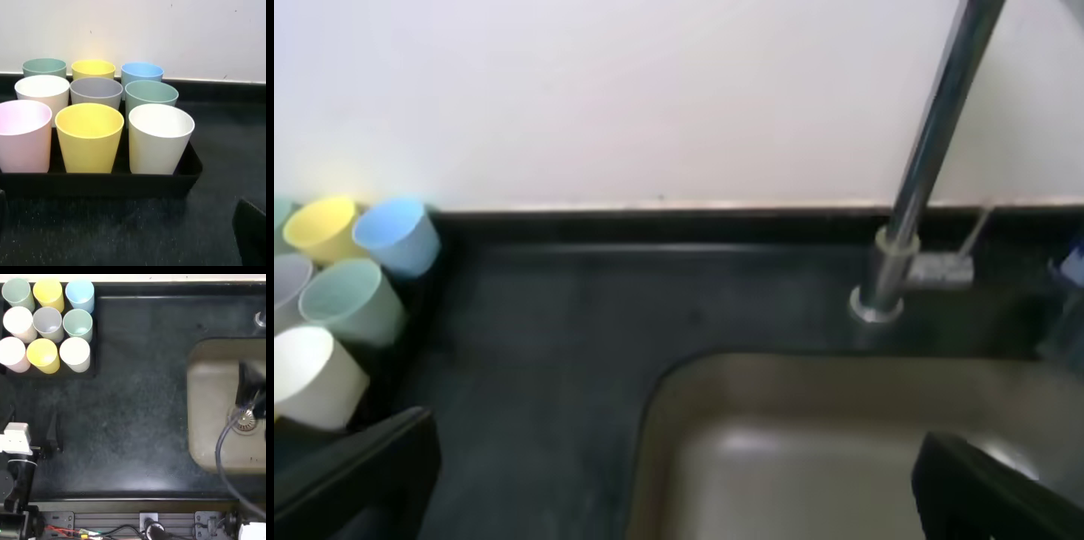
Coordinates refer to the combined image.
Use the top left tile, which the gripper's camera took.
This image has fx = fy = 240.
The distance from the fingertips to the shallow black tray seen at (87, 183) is 17.4 cm.
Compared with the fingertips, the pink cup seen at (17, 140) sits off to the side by 10.1 cm left.
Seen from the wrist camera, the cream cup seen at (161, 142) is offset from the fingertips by 4.6 cm right.
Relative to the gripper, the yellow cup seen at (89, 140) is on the left.
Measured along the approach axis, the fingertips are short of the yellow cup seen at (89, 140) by 13.8 cm.
